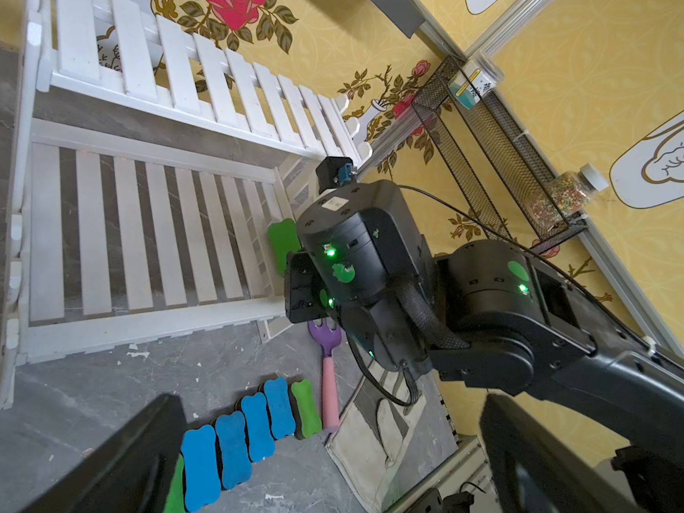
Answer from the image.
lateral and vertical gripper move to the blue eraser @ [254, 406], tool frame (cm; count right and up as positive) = [-9.7, -29.4]
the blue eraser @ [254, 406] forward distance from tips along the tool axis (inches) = 8.5
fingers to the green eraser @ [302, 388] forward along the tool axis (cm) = 26.5
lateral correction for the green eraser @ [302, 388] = left
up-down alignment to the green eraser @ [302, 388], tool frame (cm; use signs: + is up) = -32.4
